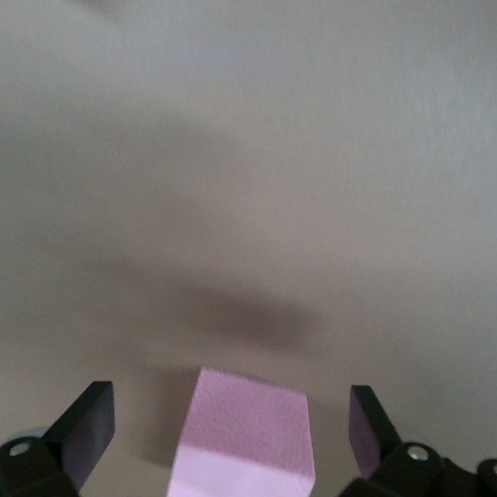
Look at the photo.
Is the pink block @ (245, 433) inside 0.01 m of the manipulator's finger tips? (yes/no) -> No
